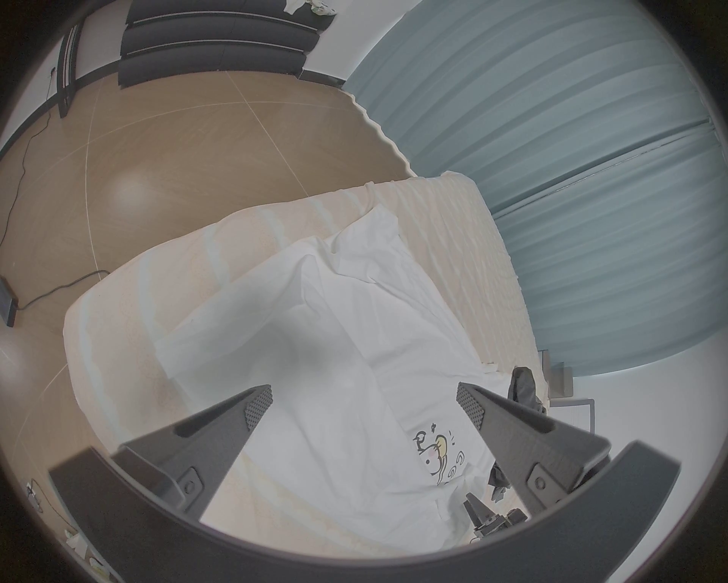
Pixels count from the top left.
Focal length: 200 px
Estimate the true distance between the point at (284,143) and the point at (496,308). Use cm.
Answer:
115.3 centimeters
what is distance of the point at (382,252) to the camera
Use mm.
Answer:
306 millimeters
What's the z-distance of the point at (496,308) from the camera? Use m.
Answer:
0.614 meters
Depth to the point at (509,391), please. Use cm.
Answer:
53.8 centimeters
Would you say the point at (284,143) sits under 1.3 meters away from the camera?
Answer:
Yes
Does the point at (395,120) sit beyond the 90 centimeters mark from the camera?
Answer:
Yes
